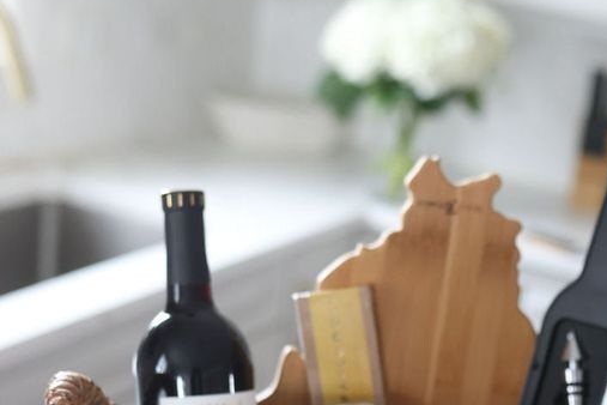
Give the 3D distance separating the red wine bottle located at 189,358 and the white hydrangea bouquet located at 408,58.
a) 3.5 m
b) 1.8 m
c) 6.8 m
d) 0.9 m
b
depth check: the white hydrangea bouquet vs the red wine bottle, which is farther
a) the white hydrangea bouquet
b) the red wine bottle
a
